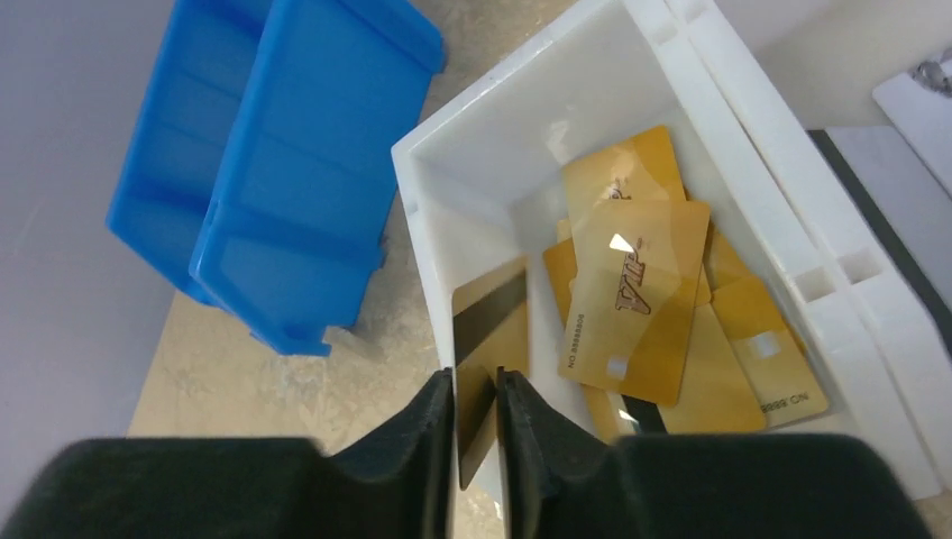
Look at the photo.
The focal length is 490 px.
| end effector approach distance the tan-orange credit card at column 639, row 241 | 0.085 meters |
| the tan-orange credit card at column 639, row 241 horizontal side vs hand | Right |
